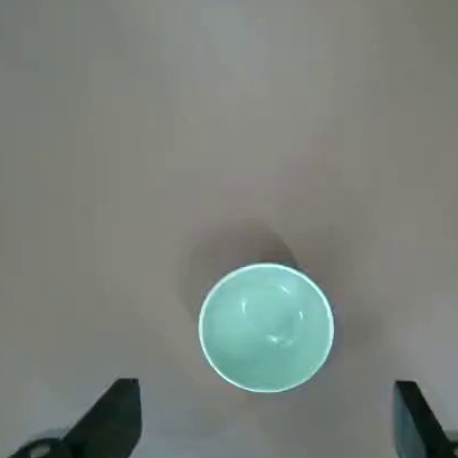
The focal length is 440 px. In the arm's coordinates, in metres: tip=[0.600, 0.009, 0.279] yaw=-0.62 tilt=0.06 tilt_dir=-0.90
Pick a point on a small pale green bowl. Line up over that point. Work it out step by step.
Small pale green bowl: pixel (266, 317)
Going straight down, the gripper lands at: (273, 266)
Offset right in the image ≈ -0.008 m
Offset up in the image ≈ -0.058 m
Image right, in the arm's axes = (cos(yaw), sin(yaw)) = (cos(-0.62), sin(-0.62)) = (0.814, -0.581)
Image up, in the arm's axes = (-sin(yaw), cos(yaw)) = (0.581, 0.814)
Move = offset right × image right + offset up × image up = -0.008 × (0.814, -0.581) + (-0.058) × (0.581, 0.814) = (-0.040, -0.043) m
Goal = tip + move = (0.600, 0.009) + (-0.040, -0.043) = (0.560, -0.034) m
Distance to move = √((-0.040)² + (-0.043)²) = 0.059 m
Already lined up (within 0.02 m)? 0.059 ≥ 0.02, so no
